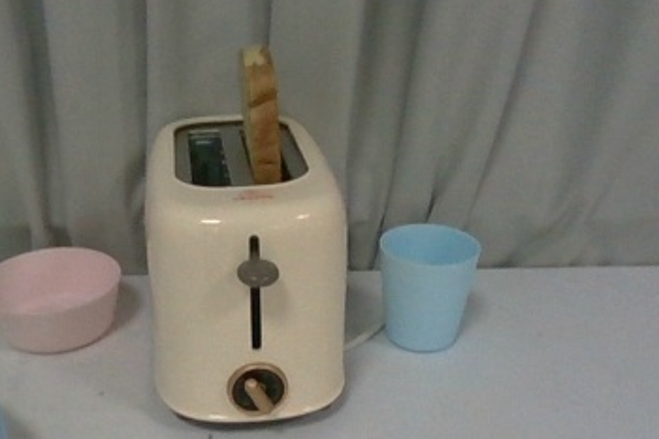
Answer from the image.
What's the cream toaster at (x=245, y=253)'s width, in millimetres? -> 124 millimetres.
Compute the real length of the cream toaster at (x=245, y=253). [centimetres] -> 20.8 centimetres.
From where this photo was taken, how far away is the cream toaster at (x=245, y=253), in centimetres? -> 44.6 centimetres.
